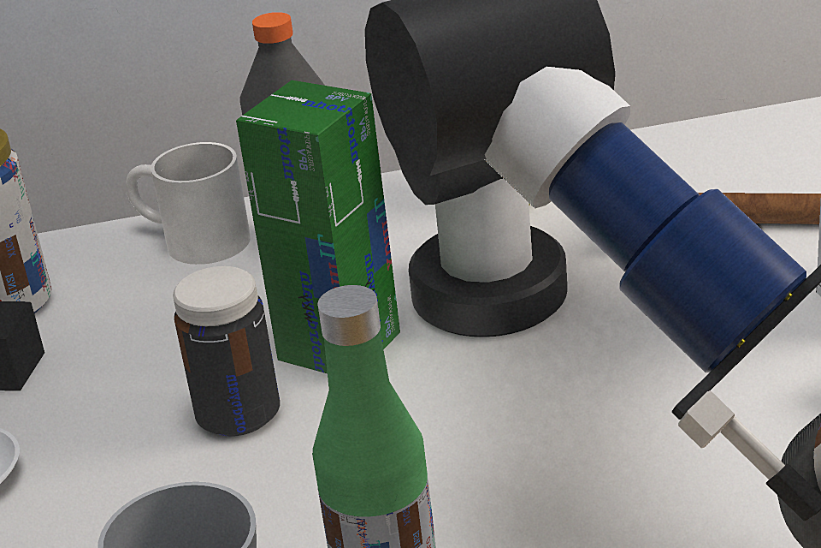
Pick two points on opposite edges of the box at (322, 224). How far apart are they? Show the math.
Actual span ≈ 9.4 cm
Endpoints: (255, 233), (385, 217)
Apparent span = √((385 − 255)² + (233 − 217)²) = 131 px
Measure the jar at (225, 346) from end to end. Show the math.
Actual span ≈ 11.8 cm
Endpoints: (209, 267), (243, 434)
Apparent span = √((243 − 209)² + (434 − 267)²) = 170 px
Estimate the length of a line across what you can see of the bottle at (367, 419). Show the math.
Actual span ≈ 4.8 cm
Endpoints: (319, 425), (409, 414)
Apparent span = √((409 − 319)² + (425 − 414)²) = 91 px
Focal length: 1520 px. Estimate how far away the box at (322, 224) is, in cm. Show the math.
Distance = focal length × actual span ÷ apparent span = 1520 × 9.4 ÷ 131 = 109.1 cm
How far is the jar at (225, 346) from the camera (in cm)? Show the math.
Distance = focal length × actual span ÷ apparent span = 1520 × 11.8 ÷ 170 = 105.5 cm
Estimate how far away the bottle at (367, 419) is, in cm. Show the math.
Distance = focal length × actual span ÷ apparent span = 1520 × 4.8 ÷ 91 = 80.2 cm
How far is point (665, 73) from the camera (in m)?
1.625
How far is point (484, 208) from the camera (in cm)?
110.2
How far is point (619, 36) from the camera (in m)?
1.593
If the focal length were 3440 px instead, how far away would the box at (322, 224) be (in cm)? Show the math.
Distance = focal length × actual span ÷ apparent span = 3440 × 9.4 ÷ 131 = 246.8 cm
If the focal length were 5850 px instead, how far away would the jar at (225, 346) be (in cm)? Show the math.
Distance = focal length × actual span ÷ apparent span = 5850 × 11.8 ÷ 170 = 406.1 cm
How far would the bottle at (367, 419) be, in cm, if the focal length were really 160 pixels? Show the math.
Distance = focal length × actual span ÷ apparent span = 160 × 4.8 ÷ 91 = 8.4 cm
